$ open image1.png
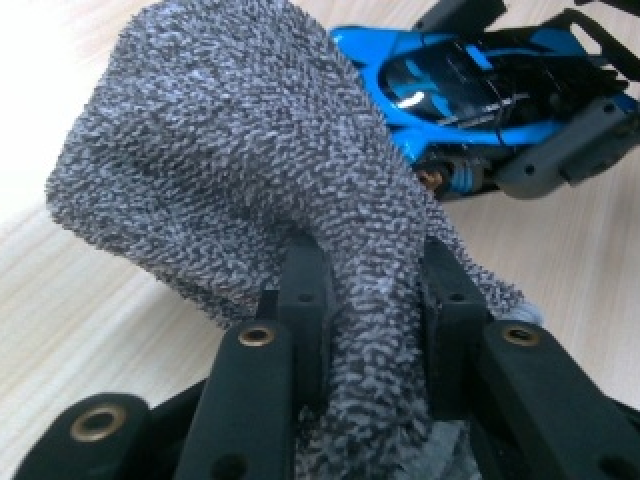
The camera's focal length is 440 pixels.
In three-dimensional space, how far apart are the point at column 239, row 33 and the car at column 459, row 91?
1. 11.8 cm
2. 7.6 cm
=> 2
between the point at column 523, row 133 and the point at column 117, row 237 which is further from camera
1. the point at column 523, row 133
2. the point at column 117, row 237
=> 1
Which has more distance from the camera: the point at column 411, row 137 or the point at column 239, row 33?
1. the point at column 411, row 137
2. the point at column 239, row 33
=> 1
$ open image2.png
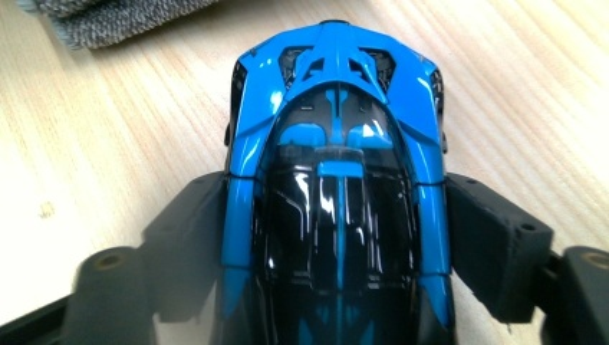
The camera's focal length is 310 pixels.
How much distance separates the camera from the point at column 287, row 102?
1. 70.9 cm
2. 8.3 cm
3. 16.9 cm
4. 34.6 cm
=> 2
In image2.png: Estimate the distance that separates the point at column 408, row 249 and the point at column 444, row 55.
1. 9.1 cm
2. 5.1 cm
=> 1
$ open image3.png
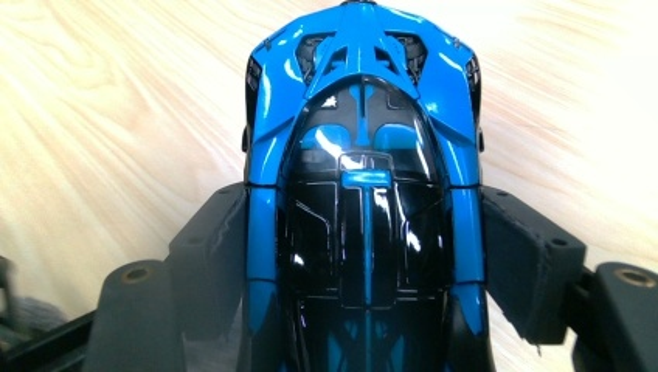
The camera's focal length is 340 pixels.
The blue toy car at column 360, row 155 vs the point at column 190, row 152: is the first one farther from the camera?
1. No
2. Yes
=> 1
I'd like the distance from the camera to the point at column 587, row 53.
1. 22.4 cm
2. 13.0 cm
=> 1
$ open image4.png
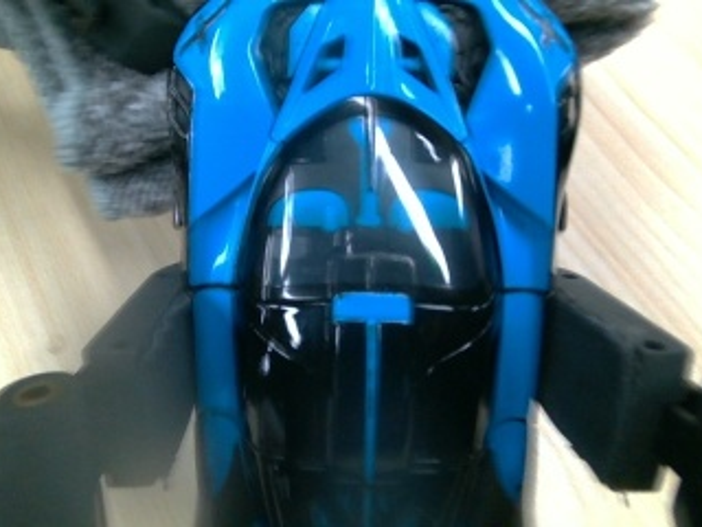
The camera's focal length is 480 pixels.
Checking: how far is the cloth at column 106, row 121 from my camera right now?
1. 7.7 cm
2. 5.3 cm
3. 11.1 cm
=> 3
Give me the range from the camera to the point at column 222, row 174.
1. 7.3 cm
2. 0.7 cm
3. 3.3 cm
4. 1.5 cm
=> 1
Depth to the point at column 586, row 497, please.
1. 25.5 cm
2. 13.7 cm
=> 2
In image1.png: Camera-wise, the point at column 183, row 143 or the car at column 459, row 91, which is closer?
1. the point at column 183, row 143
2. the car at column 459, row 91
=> 1
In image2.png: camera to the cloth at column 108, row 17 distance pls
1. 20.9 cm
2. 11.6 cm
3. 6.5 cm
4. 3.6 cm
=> 2
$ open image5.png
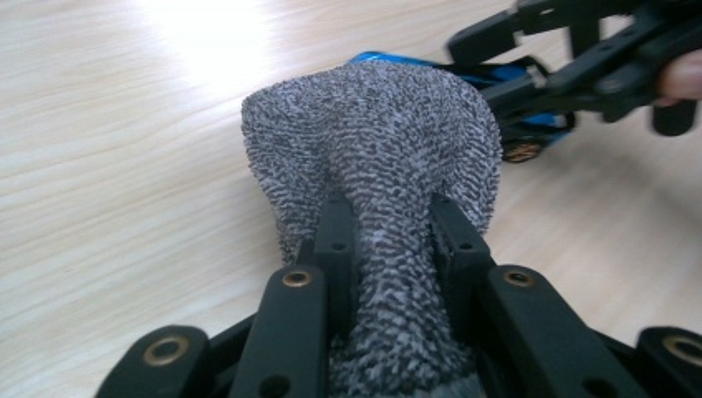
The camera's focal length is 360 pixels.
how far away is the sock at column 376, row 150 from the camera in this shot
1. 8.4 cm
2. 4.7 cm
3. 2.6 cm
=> 1
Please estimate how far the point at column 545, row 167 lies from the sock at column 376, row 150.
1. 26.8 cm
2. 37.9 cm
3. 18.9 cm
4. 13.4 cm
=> 3
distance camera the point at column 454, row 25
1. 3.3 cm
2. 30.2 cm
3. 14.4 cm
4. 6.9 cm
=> 2
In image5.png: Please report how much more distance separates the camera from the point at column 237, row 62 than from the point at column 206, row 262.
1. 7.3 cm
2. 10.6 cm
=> 1
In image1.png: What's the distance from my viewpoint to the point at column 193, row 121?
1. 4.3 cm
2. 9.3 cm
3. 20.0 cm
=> 2
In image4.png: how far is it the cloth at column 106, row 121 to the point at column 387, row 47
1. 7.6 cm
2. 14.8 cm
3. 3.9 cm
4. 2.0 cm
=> 1
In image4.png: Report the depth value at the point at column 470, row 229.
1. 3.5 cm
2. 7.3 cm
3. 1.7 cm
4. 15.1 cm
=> 2
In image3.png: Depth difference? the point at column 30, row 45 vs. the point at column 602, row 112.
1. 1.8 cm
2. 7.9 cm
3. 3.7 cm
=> 2
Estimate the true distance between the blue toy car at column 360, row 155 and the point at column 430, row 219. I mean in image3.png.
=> 2.1 cm
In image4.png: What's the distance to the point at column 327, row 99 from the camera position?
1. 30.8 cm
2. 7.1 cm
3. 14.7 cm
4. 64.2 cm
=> 2
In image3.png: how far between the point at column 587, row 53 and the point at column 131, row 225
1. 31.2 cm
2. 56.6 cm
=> 1
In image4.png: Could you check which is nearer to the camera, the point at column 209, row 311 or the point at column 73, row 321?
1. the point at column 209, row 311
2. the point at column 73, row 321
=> 1
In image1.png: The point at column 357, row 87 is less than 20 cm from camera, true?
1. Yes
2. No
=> 1
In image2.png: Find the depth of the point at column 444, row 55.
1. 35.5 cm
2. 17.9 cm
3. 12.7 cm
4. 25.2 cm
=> 3
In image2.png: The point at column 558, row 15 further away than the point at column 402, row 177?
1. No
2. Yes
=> 2
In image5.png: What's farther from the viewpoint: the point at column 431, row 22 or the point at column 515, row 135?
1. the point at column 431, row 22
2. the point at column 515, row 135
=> 1
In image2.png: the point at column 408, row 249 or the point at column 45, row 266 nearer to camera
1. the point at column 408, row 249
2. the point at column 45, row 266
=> 1
